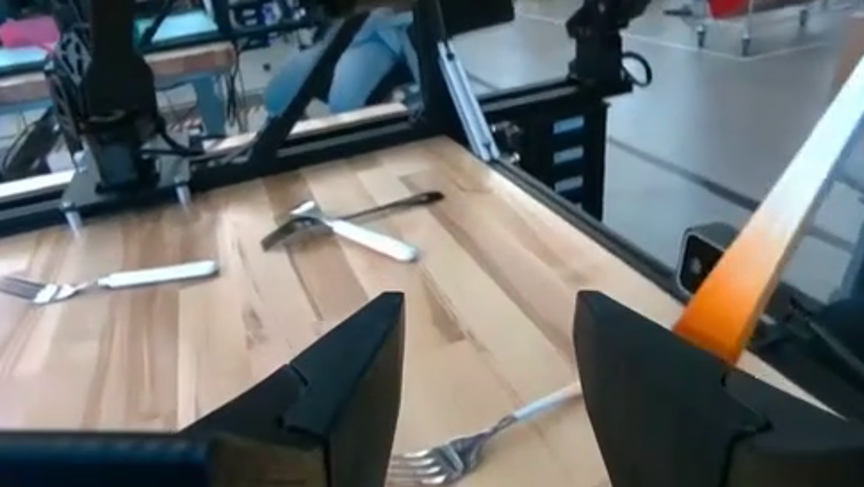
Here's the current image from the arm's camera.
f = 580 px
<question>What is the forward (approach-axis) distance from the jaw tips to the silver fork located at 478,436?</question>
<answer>14.5 centimetres</answer>
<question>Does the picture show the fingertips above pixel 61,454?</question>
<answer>yes</answer>
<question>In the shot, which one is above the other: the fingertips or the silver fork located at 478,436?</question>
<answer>the fingertips</answer>
